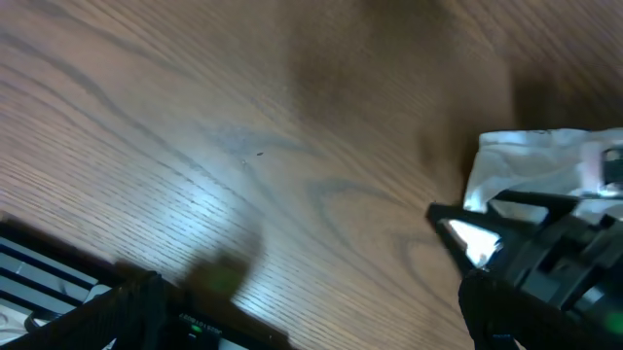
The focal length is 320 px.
The camera is separated from the white shirt seen at 531,166 by thirty-one centimetres.
The horizontal offset in the image from the tool tip to the white shirt seen at 531,166 is twenty-one centimetres right.
